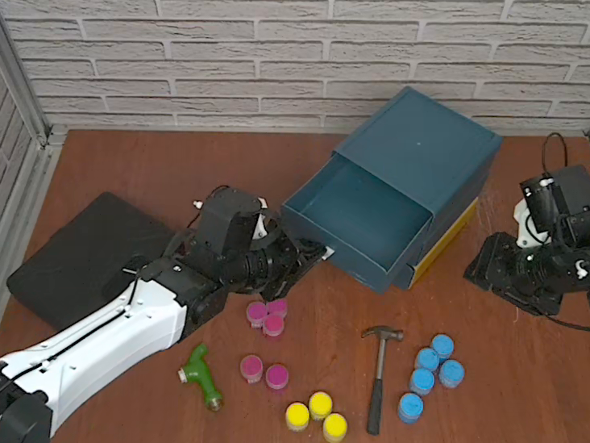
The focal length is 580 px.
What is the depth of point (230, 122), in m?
1.26
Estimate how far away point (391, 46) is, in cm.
111.3
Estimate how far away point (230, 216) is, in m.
0.63
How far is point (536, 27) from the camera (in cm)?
107.6
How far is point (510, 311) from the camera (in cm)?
97.6
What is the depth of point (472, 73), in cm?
115.5
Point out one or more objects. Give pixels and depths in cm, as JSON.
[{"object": "steel claw hammer", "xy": [383, 333], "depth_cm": 93.4}, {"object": "green toy drill", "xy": [197, 371], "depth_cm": 88.8}, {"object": "black tool case", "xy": [73, 236], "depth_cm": 101.3}]
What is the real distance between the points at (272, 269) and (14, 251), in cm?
59.4
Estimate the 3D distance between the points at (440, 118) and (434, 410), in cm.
45.4
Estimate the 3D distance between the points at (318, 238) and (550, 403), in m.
0.44
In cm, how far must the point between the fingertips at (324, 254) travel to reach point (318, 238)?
2.5
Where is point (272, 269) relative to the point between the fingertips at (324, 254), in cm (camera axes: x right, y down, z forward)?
-7.0, 0.8, -9.8
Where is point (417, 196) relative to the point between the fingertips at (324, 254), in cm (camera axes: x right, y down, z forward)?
13.5, -8.2, 1.6
